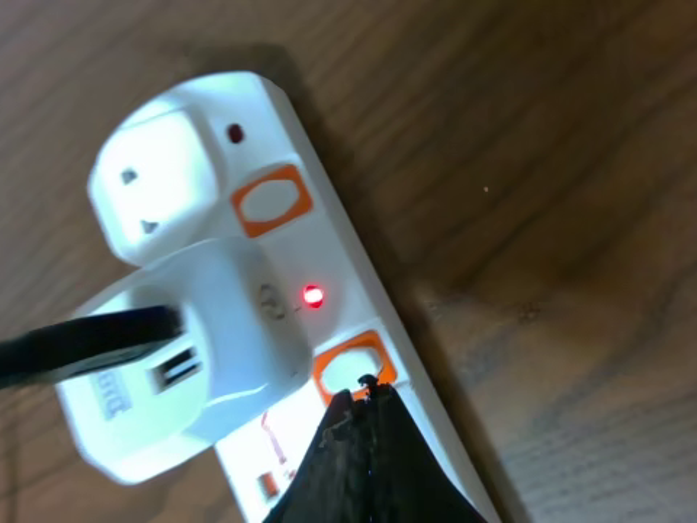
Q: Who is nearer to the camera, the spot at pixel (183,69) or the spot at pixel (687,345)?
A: The spot at pixel (687,345) is closer to the camera.
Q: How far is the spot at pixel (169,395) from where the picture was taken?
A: About 0.114 m from the camera.
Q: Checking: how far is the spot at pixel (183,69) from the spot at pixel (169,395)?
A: Around 0.132 m, point to point.
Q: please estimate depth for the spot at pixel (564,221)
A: About 0.138 m from the camera.
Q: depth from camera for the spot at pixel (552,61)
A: About 0.139 m.
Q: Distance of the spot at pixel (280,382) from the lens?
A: Looks like 0.114 m.
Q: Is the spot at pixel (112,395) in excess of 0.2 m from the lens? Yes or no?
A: no
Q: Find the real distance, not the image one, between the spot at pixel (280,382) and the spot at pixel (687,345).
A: Straight line: 0.109 m.
